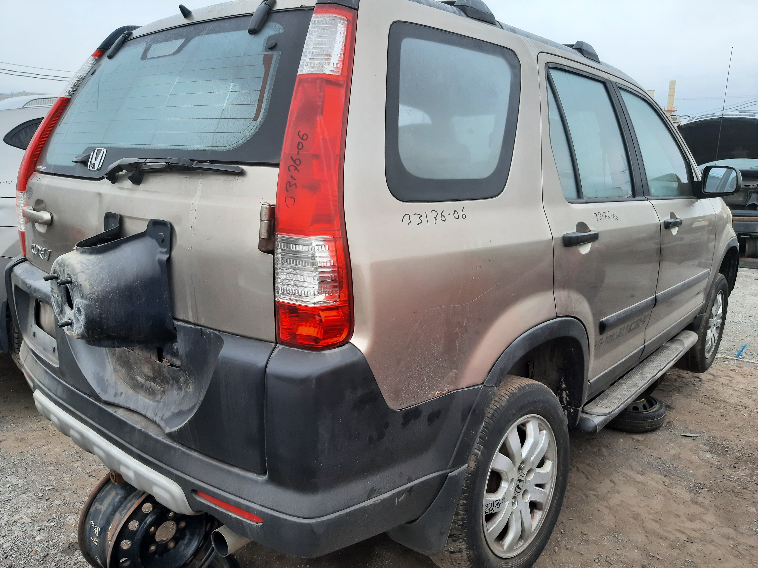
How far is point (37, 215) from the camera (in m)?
1.781
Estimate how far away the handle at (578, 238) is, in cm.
175.0
